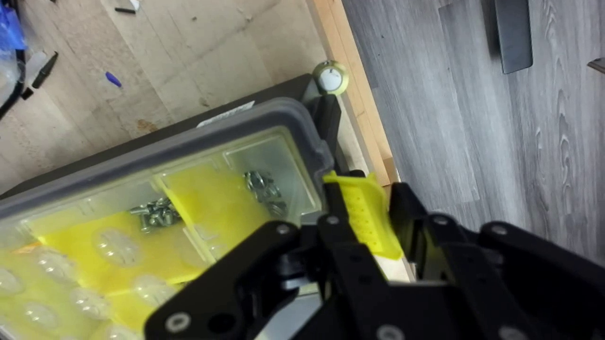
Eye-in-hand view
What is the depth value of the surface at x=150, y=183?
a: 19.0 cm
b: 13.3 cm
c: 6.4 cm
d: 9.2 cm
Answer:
a: 19.0 cm
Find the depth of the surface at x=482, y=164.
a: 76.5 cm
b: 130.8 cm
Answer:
b: 130.8 cm
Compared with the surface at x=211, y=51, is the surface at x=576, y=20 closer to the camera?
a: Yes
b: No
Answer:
b: No
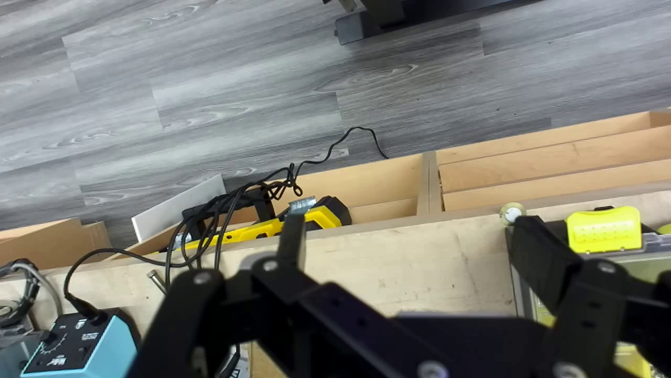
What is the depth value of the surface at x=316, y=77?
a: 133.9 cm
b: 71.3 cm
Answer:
a: 133.9 cm
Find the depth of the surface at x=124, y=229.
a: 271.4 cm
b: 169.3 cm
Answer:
b: 169.3 cm
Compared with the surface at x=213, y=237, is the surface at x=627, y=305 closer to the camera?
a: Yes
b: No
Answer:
a: Yes
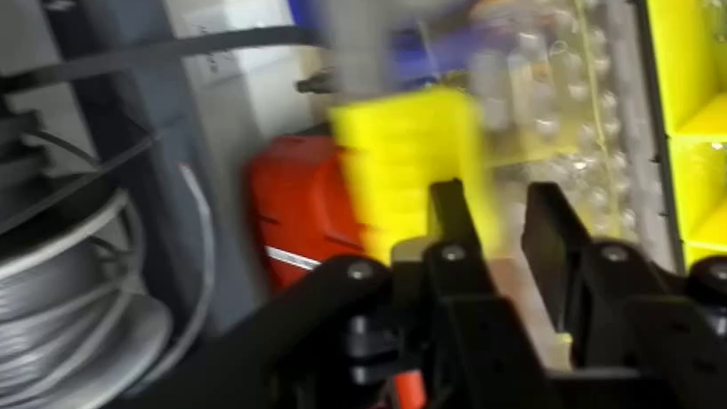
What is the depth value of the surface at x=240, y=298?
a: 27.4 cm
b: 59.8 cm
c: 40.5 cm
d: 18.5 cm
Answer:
b: 59.8 cm
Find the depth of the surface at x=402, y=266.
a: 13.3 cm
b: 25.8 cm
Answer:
a: 13.3 cm
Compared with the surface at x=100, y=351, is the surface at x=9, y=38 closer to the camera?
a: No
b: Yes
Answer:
a: No
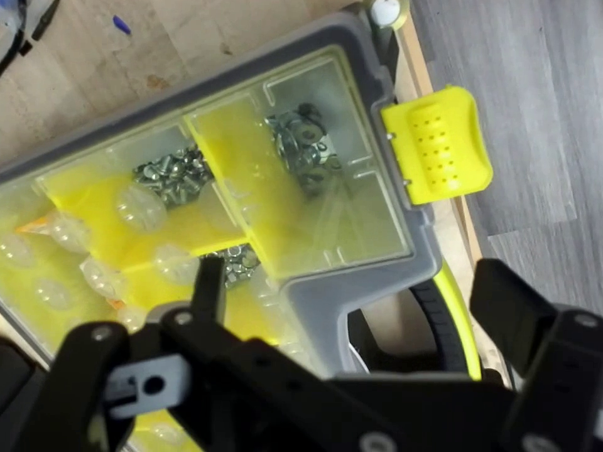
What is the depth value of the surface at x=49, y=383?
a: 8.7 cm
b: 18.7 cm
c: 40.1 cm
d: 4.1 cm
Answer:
a: 8.7 cm
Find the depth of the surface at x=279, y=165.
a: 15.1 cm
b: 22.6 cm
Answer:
b: 22.6 cm
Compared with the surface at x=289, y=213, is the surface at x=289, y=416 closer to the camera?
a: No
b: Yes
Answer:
b: Yes
